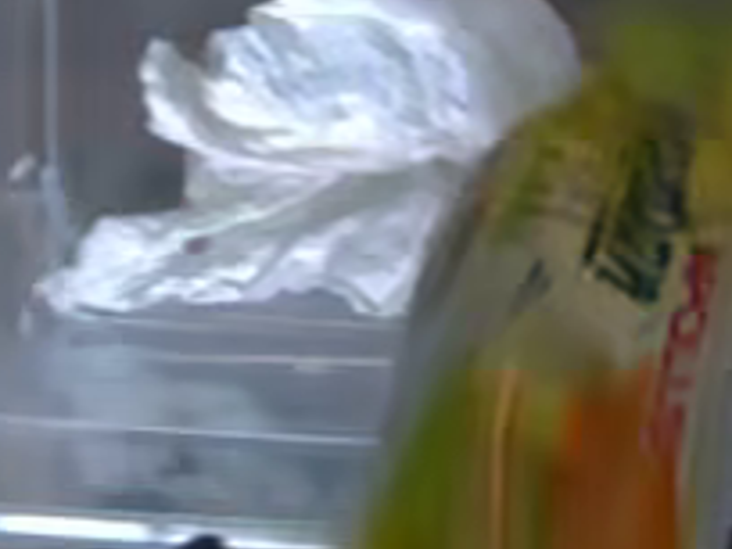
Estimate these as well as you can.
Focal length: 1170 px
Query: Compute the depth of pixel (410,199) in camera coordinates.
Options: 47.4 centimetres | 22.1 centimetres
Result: 22.1 centimetres
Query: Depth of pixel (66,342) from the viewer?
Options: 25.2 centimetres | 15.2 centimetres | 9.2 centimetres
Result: 25.2 centimetres
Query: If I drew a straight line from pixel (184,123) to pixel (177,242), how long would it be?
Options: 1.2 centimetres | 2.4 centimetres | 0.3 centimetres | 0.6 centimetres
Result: 2.4 centimetres
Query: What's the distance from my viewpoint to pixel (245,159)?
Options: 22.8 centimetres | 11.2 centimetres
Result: 22.8 centimetres
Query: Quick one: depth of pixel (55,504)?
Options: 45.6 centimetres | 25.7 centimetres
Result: 25.7 centimetres
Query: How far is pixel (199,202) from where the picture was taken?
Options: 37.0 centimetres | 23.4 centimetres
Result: 23.4 centimetres
